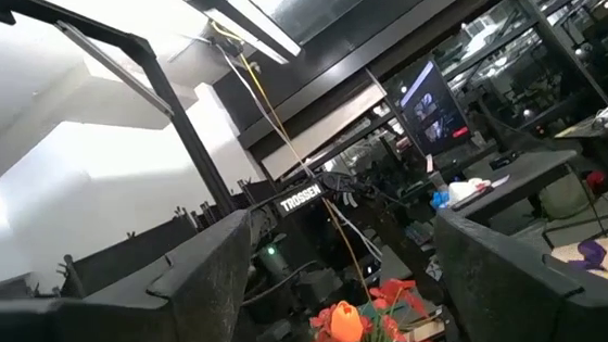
[request] Tell me how far into the scene point column 527, row 162 sits, measured from the camera. Report lengths in m.
[reply] 1.34 meters.
[request] Looking at this photo, what's the depth of point column 584, row 47? Report lengths in m.
[reply] 3.32 meters.
[request] Is distance camera to point column 349, row 59 smaller than 8 meters? True or false?
[reply] True.
[request] From the camera, how far is point column 394, row 88? Report lengths in m.
[reply] 3.53 meters.
